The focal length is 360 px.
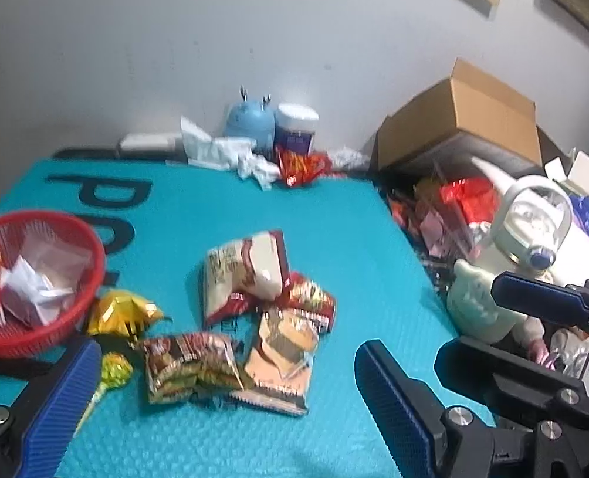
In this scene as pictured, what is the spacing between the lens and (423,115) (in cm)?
53.3

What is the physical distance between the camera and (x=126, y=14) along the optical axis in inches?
18.30

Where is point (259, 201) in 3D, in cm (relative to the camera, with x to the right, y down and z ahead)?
(-4.9, -5.3, 51.0)

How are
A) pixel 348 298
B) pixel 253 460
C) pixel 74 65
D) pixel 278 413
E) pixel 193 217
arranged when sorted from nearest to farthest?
pixel 253 460 → pixel 278 413 → pixel 348 298 → pixel 193 217 → pixel 74 65

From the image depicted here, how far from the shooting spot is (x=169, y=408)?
0.805 ft

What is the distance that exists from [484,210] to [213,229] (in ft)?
1.297

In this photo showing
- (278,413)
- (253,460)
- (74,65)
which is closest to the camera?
(253,460)

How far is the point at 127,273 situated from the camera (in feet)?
1.141

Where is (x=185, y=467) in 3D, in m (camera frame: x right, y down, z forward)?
(-0.070, 0.164, 0.211)

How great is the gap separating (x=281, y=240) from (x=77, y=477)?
0.947ft

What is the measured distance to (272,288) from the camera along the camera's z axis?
0.323 m

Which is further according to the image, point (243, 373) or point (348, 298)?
point (348, 298)

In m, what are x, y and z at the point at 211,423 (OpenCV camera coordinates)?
(-0.059, 0.142, 0.245)

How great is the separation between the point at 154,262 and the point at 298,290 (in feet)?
0.527

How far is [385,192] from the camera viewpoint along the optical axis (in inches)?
24.50

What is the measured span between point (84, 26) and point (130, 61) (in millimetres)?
111

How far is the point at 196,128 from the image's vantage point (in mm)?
549

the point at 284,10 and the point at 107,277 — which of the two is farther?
the point at 284,10

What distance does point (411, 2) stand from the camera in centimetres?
53.8

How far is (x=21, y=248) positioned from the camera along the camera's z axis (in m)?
0.297

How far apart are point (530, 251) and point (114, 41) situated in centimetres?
65.9

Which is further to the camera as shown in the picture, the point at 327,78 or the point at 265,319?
the point at 327,78
